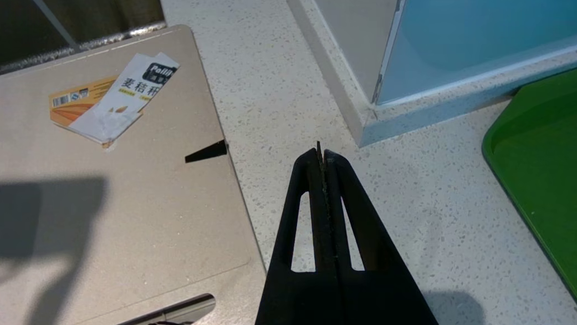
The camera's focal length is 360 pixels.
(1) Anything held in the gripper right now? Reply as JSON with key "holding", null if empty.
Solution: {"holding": null}
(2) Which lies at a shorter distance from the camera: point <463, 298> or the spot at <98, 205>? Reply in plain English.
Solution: I'd say point <463, 298>.
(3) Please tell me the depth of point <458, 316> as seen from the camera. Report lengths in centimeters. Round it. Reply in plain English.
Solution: Around 31 cm.
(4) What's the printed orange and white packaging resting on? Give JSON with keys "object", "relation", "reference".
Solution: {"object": "orange and white packaging", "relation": "on", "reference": "beige panel"}
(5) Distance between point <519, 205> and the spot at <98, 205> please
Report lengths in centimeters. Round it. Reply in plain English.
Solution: About 41 cm, straight-line.
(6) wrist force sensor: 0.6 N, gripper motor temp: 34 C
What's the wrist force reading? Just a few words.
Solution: 0.6 N
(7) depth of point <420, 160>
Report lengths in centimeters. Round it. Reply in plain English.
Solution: It's about 37 cm away.
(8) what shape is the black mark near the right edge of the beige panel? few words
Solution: a thin tapered wedge
